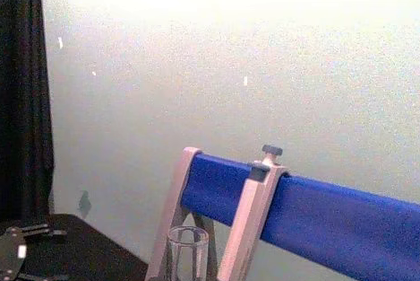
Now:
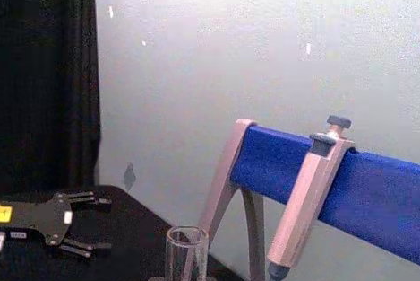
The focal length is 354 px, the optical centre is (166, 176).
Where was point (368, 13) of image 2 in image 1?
[293, 51]
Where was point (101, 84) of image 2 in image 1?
[52, 114]
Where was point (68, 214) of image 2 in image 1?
[22, 248]
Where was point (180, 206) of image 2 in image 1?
[136, 232]
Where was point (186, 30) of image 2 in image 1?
[134, 62]
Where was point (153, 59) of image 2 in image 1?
[103, 90]
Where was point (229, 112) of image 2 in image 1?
[177, 140]
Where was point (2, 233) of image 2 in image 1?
out of view
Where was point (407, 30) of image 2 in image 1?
[325, 67]
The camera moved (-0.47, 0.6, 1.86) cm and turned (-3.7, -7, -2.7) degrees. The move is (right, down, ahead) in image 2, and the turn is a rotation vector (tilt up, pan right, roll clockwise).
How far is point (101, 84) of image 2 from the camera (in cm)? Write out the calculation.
Same point in image 1: (52, 114)
Lens distortion: small
With the camera's turn undone = (52, 114) rotated by (3.7, 7, 2.7) degrees = (100, 88)
Parallax in y = 88 − 84 = 4 px, too small to triangulate
Depth ≈ 100.8 cm
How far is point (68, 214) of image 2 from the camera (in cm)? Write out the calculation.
Same point in image 1: (22, 248)
Lens distortion: small
With the camera's turn undone = (22, 248) rotated by (3.7, 7, 2.7) degrees = (69, 217)
Parallax in y = 217 − 214 = 3 px, too small to triangulate
Depth ≈ 44.1 cm
